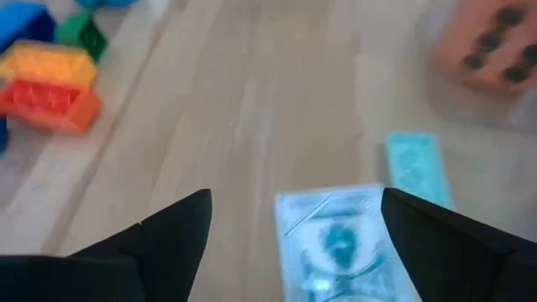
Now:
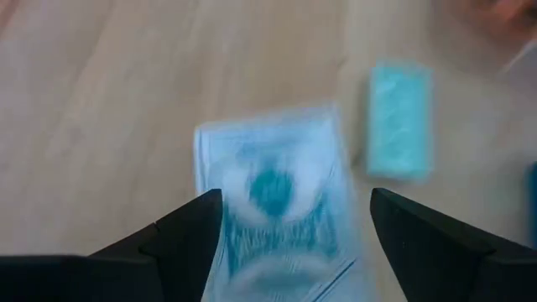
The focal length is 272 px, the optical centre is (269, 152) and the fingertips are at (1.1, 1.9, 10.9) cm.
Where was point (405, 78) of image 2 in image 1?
[415, 142]
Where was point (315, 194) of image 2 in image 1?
[374, 254]
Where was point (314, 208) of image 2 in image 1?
[373, 265]
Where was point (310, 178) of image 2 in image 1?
[369, 241]
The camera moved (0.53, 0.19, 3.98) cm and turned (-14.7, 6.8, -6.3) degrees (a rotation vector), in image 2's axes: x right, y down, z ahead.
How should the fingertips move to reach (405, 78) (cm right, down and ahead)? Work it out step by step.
In image 1: (415, 142)
Lens distortion: small
Corrected for the turn = (415, 142) rotated by (14.7, -6.8, 6.3) degrees = (384, 87)
Parallax in x = 384 - 405 = -21 px
Pixels from centre = 384 - 269 = 115 px
Depth = (focal length * move right - pixels from centre * move ahead) / parallax = (272 * 0.53 - 115 * 3.98) / (-21) = (144.16 - 457.7) / (-21) = -313.54 / (-21) = 14.9 cm
Right of the camera = (x - centre x) * depth / focal length = (405 - 269) * 14.9 / 272 = 7.5 cm
Down from the camera = (y - centre y) * depth / focal length = (78 - 152) * 14.9 / 272 = -4.1 cm
Offset = (right, down, depth) - fingertips = (7.5, -4.1, 14.9) - (1.1, 1.9, 10.9) = (6.4, -6.0, 4.0) cm
Would closing now pinch that exact spot? no
